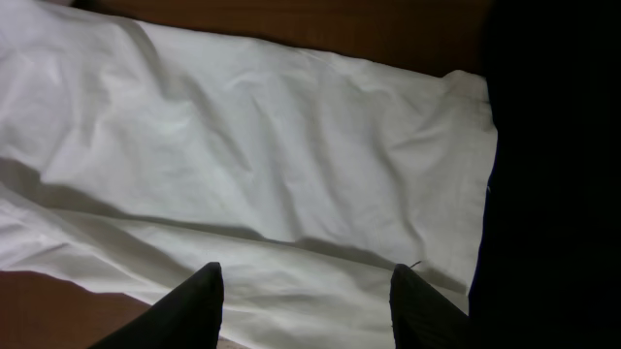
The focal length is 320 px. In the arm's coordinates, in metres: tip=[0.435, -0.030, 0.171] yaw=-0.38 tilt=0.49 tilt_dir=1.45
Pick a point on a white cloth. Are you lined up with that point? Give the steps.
White cloth: pixel (257, 155)
Where the gripper would land: (336, 223)
Error right in the picture: about -0.071 m
Error up in the picture: about 0.059 m
Picture right, in the arm's axes = (cos(yaw), sin(yaw)) = (cos(-0.38), sin(-0.38)) = (0.929, -0.371)
Picture up, in the arm's axes = (-sin(yaw), cos(yaw)) = (0.371, 0.929)
Move = error right * picture right + error up * picture up = -0.071 * (0.929, -0.371) + 0.059 * (0.371, 0.929) = (-0.044, 0.081) m
New position = tip + move = (0.435, -0.030) + (-0.044, 0.081) = (0.391, 0.051) m
Distance to move = sqrt((-0.044)^2 + 0.081^2) = 0.092 m
Lined up (within 0.02 m)? 0.092 >= 0.02, so no
